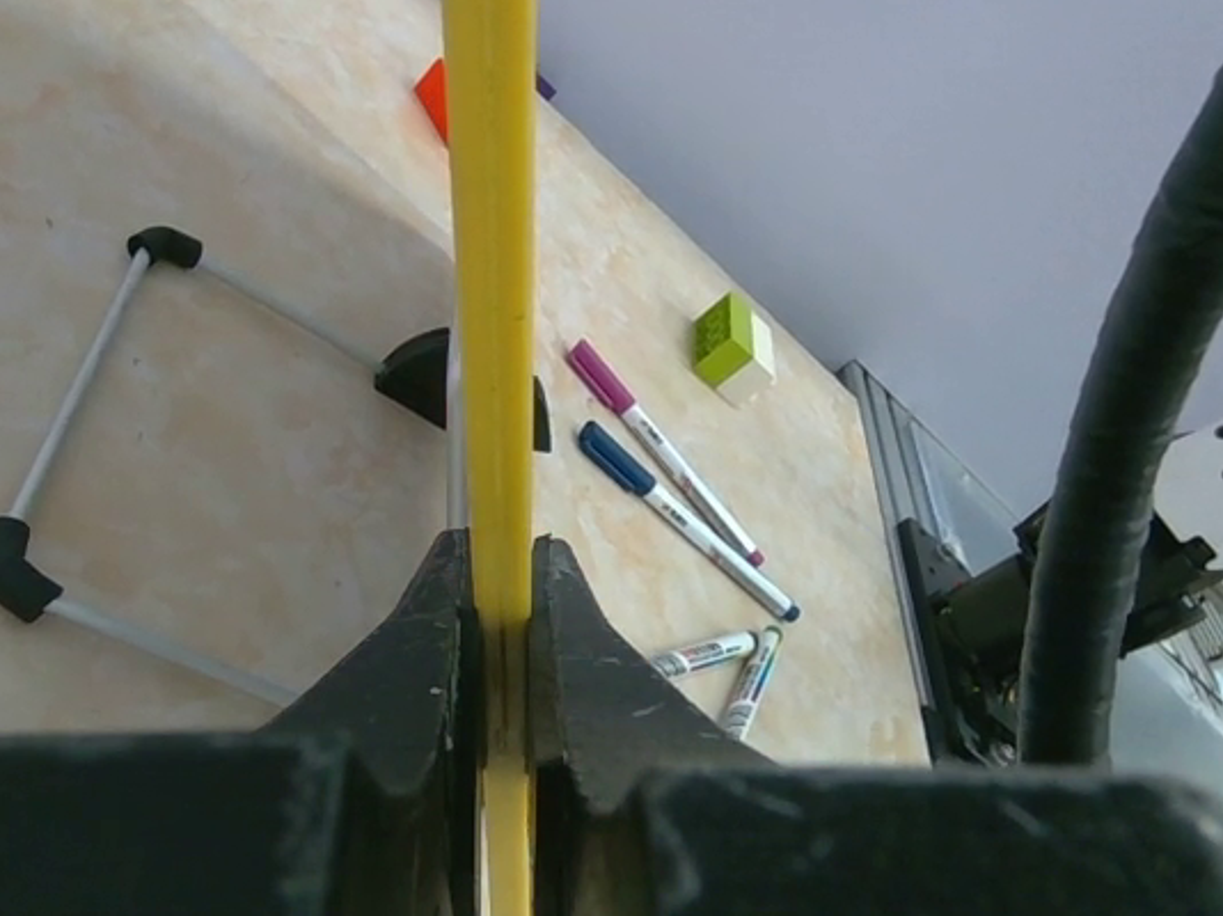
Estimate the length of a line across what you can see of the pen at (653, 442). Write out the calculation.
Physical span ~ 14.0 cm
Edge pixels: (573, 346), (755, 564)
Span in the image = sqrt((755 - 573)**2 + (564 - 346)**2) = 284 px
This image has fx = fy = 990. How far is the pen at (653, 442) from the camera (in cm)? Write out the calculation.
Distance from the camera = focal length * physical span / span in the image = 990 * 14.0 / 284 = 48.8 cm
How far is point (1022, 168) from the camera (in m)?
0.745
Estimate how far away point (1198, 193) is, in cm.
8.1
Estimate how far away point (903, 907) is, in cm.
3.2
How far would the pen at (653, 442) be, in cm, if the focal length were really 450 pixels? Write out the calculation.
Distance from the camera = focal length * physical span / span in the image = 450 * 14.0 / 284 = 22.2 cm
